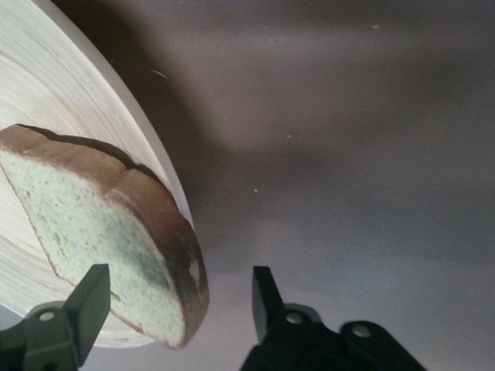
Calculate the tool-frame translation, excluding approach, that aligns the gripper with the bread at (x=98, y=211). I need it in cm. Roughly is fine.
left: 4cm; up: 3cm
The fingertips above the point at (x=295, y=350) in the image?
yes
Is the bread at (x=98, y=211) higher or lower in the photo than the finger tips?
higher
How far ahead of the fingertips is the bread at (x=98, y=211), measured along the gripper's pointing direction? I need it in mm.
6mm
